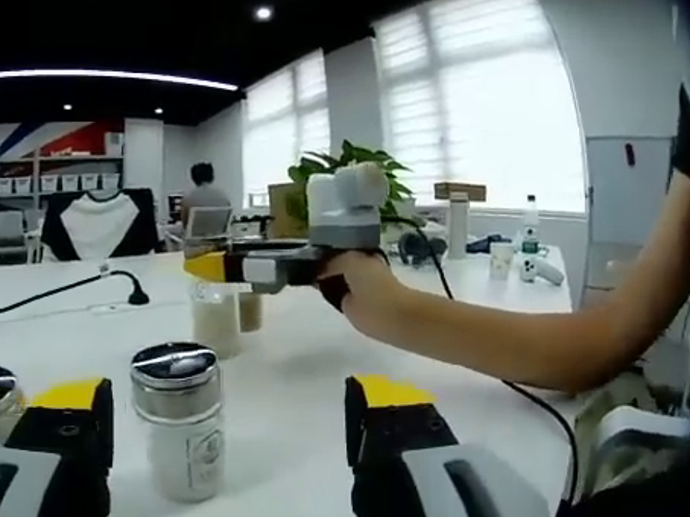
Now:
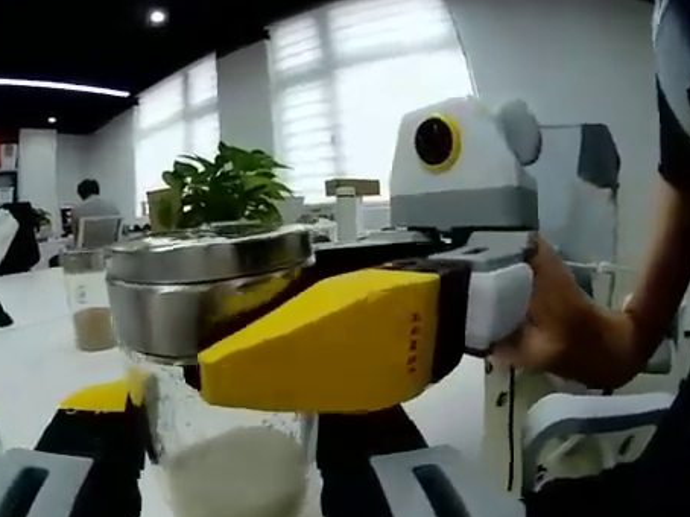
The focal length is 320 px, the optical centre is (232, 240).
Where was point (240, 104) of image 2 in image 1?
[349, 100]
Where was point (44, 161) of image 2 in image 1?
[151, 150]
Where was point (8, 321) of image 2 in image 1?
[145, 300]
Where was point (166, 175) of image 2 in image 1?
[291, 170]
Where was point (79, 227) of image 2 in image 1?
[189, 215]
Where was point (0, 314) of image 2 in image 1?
[137, 292]
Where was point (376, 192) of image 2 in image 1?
[482, 198]
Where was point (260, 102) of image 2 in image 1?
[369, 99]
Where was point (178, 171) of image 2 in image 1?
[304, 166]
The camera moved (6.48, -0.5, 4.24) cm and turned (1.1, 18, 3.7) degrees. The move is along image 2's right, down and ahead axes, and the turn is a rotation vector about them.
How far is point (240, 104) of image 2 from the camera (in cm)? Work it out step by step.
Same point in image 1: (349, 100)
Lens distortion: too large to triangulate
Estimated depth ≈ 286.5 cm
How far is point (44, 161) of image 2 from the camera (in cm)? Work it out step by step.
Same point in image 1: (151, 150)
Lens distortion: too large to triangulate
Estimated depth ≈ 444.9 cm
